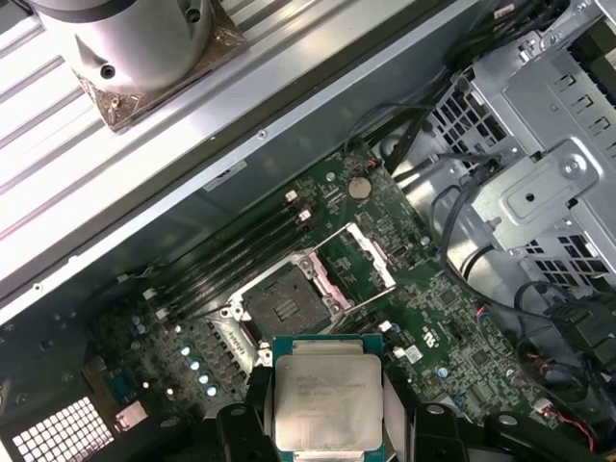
From the viewpoint of this photo, pixel x=571, y=131 is 26.0 centimetres away.
From where the picture was taken, pixel x=201, y=301 is about 33.6 centimetres away.
Looking through the camera, pixel x=14, y=142 is about 37.7 centimetres away.
The nearer to the camera, of pixel x=401, y=387 and pixel x=121, y=36, is pixel x=401, y=387.
Of pixel x=52, y=311 and pixel x=519, y=284, the one nearer the lens is pixel x=52, y=311.
